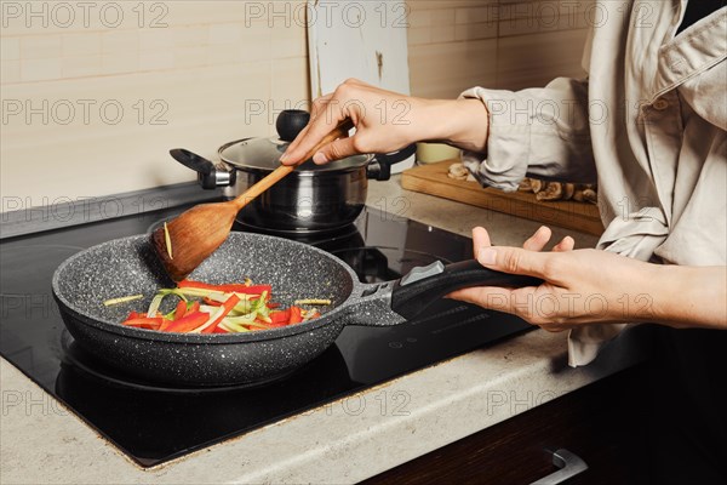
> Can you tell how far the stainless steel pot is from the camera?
The estimated depth of the stainless steel pot from the camera is 1.69 m.
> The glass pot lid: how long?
Physically, the glass pot lid is about 0.17 m in length.
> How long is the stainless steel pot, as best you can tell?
At its longest, the stainless steel pot measures roughly 0.26 m.
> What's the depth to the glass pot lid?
In camera coordinates, the glass pot lid has a depth of 1.71 m.
